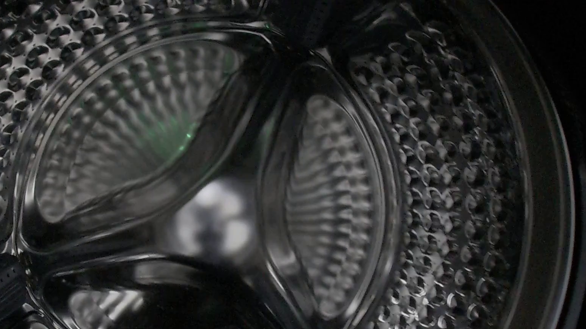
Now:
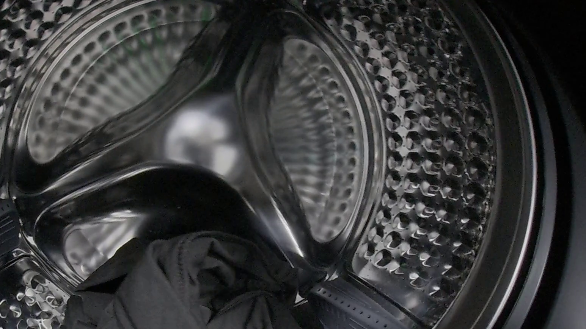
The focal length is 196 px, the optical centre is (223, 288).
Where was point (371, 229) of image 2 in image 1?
[378, 307]
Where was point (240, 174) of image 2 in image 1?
[251, 256]
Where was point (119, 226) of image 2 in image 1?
[128, 293]
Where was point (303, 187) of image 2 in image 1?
[314, 263]
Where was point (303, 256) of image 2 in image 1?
out of view
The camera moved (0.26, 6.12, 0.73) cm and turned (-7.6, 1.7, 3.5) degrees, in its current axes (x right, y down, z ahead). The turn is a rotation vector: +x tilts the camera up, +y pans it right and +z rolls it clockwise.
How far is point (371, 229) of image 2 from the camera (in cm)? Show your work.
Match in image 1: (378, 307)
Lens distortion: too large to triangulate
Depth by eye ≈ 21.8 cm
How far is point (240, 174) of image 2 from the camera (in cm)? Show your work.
Match in image 1: (251, 256)
Lens distortion: too large to triangulate
Depth by eye ≈ 19.8 cm
